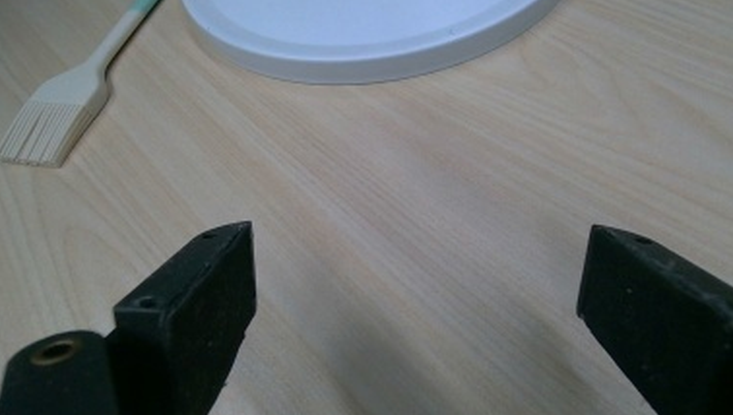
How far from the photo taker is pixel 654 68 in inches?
6.20

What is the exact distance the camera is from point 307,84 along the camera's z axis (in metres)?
0.18

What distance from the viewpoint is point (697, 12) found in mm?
170

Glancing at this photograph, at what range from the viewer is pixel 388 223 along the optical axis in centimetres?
14.0

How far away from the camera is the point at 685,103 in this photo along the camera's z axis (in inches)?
5.78

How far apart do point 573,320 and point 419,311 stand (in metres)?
0.04

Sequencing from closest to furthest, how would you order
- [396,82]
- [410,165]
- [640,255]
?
[640,255]
[410,165]
[396,82]

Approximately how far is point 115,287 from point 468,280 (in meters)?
0.12

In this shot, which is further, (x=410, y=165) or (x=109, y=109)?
(x=109, y=109)

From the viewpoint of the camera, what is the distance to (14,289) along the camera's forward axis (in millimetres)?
148

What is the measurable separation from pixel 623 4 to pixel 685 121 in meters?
0.07

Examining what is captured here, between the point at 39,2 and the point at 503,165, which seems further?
the point at 39,2

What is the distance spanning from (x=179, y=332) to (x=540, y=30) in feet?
0.59

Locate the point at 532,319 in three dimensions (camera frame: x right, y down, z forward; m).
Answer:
(0.047, 0.031, 0.117)

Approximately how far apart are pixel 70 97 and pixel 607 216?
0.717 feet

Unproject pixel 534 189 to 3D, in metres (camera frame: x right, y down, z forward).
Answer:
(0.056, -0.006, 0.138)

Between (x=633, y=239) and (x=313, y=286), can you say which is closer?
(x=633, y=239)

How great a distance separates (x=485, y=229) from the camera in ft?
0.44

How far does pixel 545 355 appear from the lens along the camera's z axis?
11.1 centimetres

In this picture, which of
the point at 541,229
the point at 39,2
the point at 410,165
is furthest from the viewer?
the point at 39,2

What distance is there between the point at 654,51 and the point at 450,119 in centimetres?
8.5

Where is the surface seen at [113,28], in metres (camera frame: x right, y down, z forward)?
(-0.134, -0.095, 0.226)

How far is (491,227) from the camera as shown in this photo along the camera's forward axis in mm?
133
